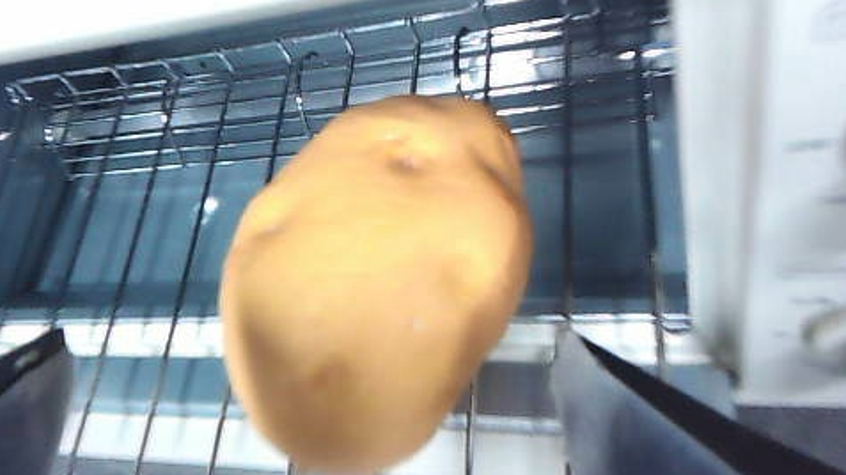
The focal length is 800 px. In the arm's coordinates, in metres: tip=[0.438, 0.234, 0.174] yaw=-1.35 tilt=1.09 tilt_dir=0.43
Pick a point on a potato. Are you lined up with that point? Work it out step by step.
Potato: pixel (375, 277)
Where the gripper would land, going straight down: (351, 397)
Error right in the picture ≈ 0.008 m
Error up in the picture ≈ 0.020 m
Picture right, in the arm's axes = (cos(yaw), sin(yaw)) = (cos(-1.35), sin(-1.35)) = (0.219, -0.976)
Picture up, in the arm's axes = (-sin(yaw), cos(yaw)) = (0.976, 0.219)
Move = error right · picture right + error up · picture up = 0.008 · (0.219, -0.976) + 0.020 · (0.976, 0.219) = (0.021, -0.003) m
New position = tip + move = (0.438, 0.234) + (0.021, -0.003) = (0.459, 0.231) m
Length of the move = √(0.021² + (-0.003)²) = 0.021 m
Lined up (within 0.02 m)? 0.021 ≥ 0.02, so no
